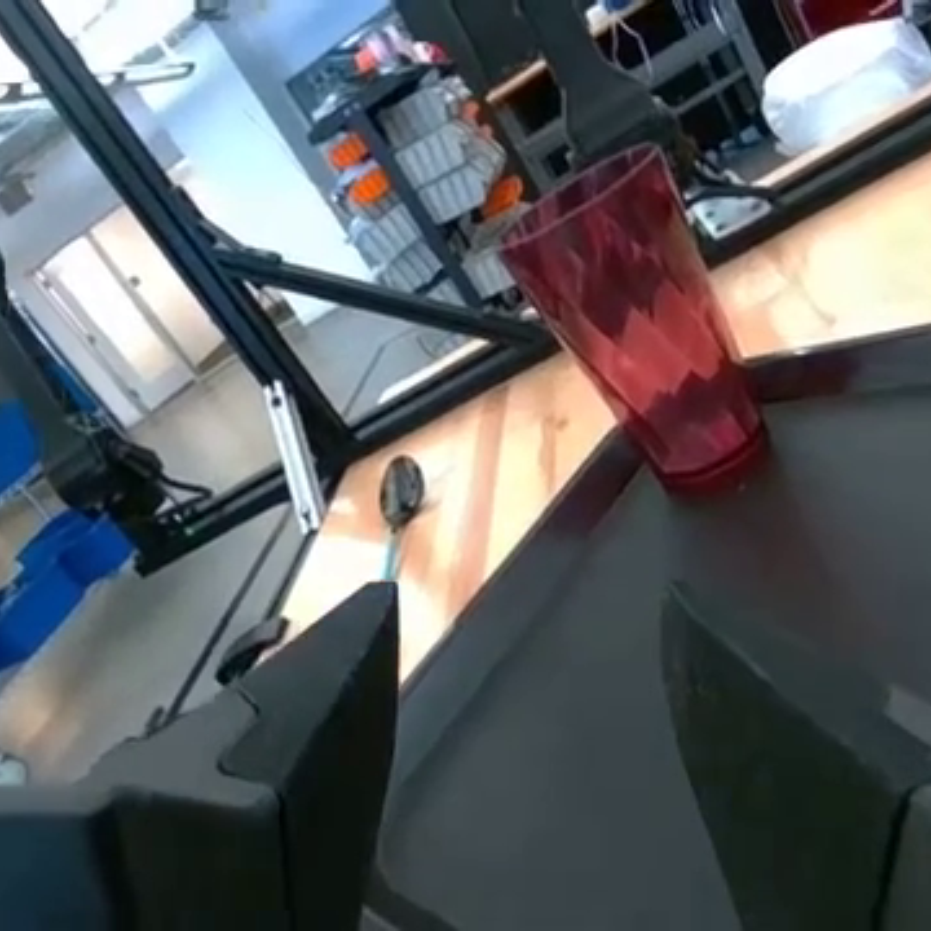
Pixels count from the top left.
jaw alignment to the cup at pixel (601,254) - right by 2.4 inches, up by 0.5 inches
the cup along-axis offset from fingertips - 11.7 inches
